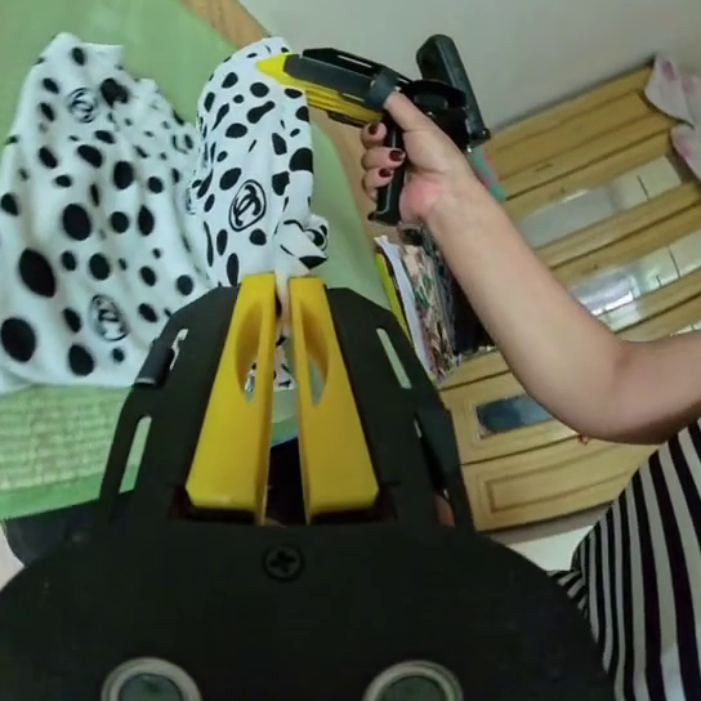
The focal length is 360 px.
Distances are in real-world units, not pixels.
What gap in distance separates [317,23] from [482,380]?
1643 mm

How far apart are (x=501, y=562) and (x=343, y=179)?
103.6 cm

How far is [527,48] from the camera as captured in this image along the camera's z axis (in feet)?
3.614

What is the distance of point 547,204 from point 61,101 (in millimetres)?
1914

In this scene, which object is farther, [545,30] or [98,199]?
[545,30]

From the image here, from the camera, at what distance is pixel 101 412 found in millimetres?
212

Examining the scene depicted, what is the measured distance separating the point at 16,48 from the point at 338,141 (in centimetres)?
100.0

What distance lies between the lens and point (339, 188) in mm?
895

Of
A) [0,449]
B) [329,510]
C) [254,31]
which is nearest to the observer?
[329,510]

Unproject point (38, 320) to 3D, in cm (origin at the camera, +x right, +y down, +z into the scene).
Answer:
(-20.4, -1.2, 18.0)

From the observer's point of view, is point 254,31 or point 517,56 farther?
point 517,56

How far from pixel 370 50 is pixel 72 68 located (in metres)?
1.161

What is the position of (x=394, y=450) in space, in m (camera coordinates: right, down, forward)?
(0.010, 0.021, 0.077)

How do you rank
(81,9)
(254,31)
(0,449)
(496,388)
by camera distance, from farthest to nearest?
1. (496,388)
2. (254,31)
3. (81,9)
4. (0,449)

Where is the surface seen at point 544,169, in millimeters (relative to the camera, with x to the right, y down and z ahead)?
(1015, -850, 1559)

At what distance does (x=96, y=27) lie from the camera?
0.251 meters

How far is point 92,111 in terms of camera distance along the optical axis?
230mm

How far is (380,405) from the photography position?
8.5cm

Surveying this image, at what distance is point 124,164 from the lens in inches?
10.27

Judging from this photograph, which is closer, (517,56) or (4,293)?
(4,293)

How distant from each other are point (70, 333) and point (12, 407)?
6.9cm

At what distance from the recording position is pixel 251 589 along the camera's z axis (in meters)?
0.049

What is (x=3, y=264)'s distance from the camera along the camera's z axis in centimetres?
15.9
